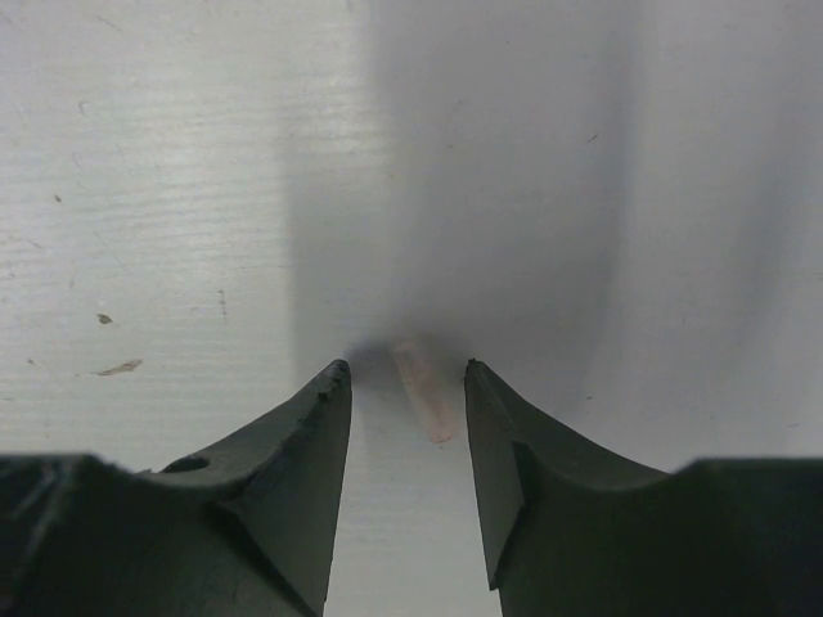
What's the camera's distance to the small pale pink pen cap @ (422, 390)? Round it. 15cm.
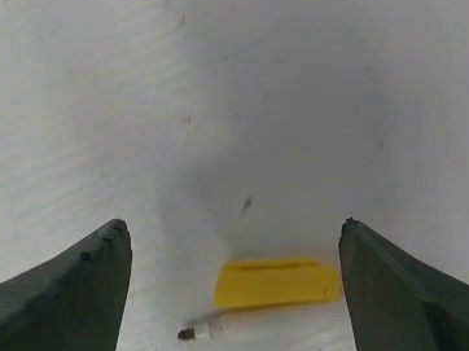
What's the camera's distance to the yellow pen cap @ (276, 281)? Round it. 17cm.
